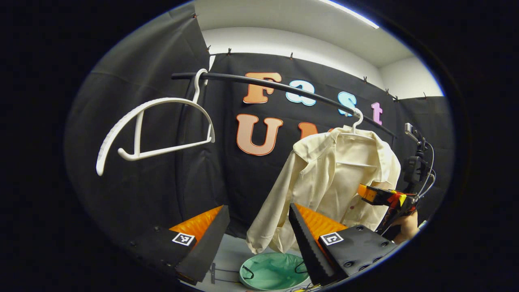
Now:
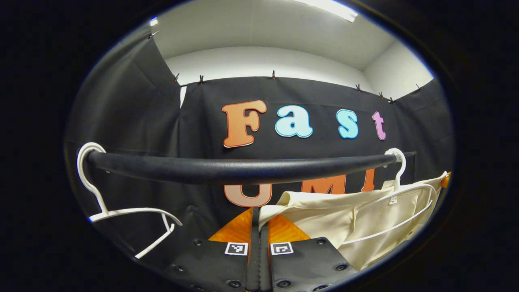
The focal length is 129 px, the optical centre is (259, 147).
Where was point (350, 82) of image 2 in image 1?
[360, 74]
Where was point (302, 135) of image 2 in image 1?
[306, 103]
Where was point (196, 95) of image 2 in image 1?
[223, 62]
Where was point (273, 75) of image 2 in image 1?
[291, 56]
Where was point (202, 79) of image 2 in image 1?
[229, 51]
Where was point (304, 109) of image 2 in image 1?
[311, 85]
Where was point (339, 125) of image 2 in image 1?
[339, 103]
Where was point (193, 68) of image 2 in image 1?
[223, 41]
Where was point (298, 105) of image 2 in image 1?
[307, 81]
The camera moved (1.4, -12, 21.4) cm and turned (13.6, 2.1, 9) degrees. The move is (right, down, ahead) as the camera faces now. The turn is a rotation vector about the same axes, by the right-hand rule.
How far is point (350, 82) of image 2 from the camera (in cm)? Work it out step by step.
Match in image 1: (360, 74)
Lens distortion: too large to triangulate
Depth by eye ≈ 89.5 cm
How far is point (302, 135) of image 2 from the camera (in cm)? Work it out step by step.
Match in image 1: (306, 103)
Lens distortion: too large to triangulate
Depth by eye ≈ 77.3 cm
